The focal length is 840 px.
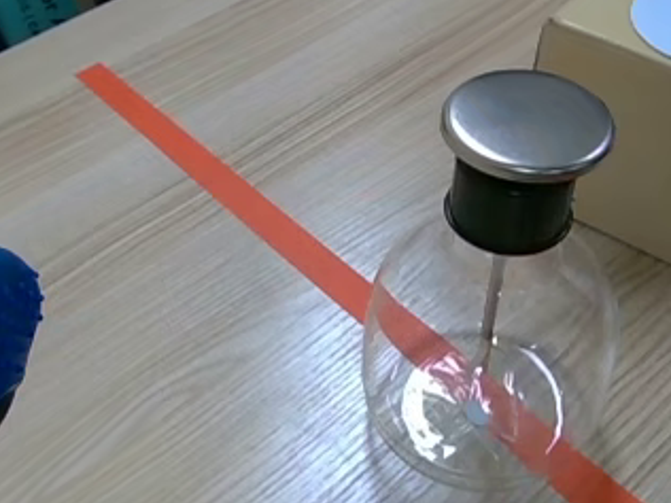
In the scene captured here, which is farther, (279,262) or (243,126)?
(243,126)

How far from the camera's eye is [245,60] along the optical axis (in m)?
0.531

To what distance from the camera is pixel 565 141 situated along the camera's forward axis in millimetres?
235

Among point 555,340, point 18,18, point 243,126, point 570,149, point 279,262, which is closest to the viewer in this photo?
point 570,149

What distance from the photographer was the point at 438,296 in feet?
0.924

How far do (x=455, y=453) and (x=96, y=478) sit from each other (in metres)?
0.147

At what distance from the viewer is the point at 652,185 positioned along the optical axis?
379 millimetres

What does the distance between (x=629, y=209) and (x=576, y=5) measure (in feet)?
0.322

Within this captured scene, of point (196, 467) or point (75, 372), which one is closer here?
point (196, 467)

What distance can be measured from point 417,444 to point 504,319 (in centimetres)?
6.9

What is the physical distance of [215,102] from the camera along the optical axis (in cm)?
50.2

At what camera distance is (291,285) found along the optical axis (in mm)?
404

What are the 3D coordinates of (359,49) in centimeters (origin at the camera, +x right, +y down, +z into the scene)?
(1.5, -12.8, 53.1)

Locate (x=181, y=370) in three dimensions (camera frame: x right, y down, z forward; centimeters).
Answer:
(-6.9, 5.4, 37.5)

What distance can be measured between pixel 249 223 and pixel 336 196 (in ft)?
0.159

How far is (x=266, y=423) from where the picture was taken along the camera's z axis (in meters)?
0.354

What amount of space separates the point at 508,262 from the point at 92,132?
31.2 centimetres

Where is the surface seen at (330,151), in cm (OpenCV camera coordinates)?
(-0.3, -5.6, 46.7)

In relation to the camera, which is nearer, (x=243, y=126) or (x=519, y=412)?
(x=519, y=412)

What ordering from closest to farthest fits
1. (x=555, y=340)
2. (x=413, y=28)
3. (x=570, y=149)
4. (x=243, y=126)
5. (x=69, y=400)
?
(x=570, y=149) → (x=555, y=340) → (x=69, y=400) → (x=243, y=126) → (x=413, y=28)

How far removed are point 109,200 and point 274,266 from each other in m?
0.106

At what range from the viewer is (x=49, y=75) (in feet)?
1.751

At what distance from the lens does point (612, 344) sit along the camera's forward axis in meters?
0.295
